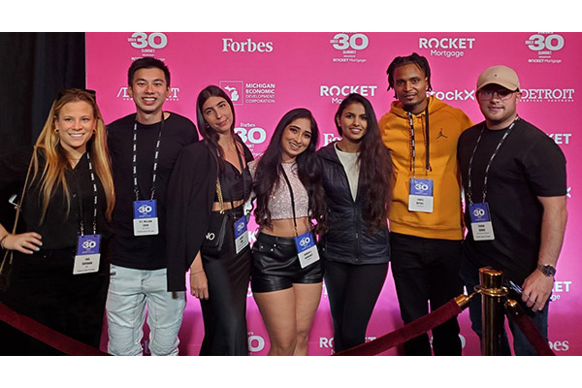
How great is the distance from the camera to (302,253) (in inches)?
112

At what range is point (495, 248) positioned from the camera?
2.77m

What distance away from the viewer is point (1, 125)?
10.0 ft

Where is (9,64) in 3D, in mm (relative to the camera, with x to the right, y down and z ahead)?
(-1795, -825, 3090)

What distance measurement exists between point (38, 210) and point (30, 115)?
0.72 m

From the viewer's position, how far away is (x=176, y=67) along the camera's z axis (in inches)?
124

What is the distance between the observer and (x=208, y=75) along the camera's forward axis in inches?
124

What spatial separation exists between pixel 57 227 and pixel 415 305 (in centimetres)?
219

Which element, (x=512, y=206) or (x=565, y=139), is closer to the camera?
(x=512, y=206)

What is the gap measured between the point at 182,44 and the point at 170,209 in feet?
3.62

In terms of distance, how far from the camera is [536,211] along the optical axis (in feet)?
8.79

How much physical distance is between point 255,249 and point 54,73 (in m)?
1.73

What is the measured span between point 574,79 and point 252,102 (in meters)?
2.12

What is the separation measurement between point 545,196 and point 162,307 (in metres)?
2.27

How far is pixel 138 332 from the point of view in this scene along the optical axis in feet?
9.84

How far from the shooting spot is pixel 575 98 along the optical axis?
10.5 ft

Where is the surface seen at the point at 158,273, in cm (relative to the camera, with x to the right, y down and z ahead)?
(-80, 48, 292)

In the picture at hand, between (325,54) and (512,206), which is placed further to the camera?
(325,54)

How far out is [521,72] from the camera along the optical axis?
3.18 meters

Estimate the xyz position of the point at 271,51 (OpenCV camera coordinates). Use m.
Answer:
(-0.13, -0.92, 3.16)
